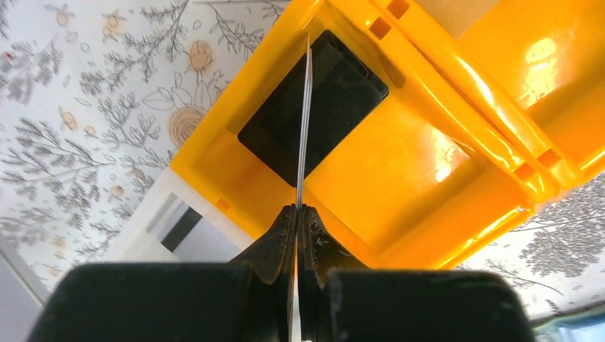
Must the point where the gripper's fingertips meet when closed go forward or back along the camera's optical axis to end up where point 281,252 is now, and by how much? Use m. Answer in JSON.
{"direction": "back", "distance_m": 0.064}

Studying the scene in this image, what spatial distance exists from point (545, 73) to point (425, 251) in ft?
0.437

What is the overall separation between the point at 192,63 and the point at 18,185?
0.702 ft

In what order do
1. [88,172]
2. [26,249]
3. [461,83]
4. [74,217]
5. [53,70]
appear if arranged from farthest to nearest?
[26,249]
[74,217]
[88,172]
[53,70]
[461,83]

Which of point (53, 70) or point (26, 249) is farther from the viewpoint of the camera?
point (26, 249)

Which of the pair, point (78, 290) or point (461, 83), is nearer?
point (78, 290)

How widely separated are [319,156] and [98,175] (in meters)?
0.196

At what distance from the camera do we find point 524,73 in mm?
186

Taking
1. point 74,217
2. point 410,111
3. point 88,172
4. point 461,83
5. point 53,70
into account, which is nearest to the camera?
point 461,83

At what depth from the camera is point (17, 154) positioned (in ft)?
0.875

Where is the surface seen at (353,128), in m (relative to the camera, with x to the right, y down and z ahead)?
(0.032, -0.030, 0.199)

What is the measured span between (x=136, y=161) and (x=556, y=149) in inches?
10.79

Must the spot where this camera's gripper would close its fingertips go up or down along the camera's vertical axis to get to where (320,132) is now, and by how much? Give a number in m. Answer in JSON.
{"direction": "up", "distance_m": 0.046}

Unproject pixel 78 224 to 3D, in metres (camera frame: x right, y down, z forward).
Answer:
(-0.211, 0.047, 0.284)

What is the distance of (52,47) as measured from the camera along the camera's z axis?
8.95 inches

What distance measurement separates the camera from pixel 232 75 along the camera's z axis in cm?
21.5

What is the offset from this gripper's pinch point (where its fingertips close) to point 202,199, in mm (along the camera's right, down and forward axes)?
(-53, -5, 19)

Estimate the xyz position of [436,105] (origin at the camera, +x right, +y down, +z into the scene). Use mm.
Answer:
(57, -29, 131)

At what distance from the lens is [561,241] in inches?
8.72

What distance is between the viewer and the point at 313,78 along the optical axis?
0.190m

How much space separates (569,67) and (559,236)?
119mm

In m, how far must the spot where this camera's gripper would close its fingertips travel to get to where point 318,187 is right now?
0.083

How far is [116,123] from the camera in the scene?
24.2cm

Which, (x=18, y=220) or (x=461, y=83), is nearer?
(x=461, y=83)

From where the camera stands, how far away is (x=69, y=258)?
0.302m

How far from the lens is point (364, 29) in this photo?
0.125 metres

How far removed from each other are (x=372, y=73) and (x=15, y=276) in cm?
43.3
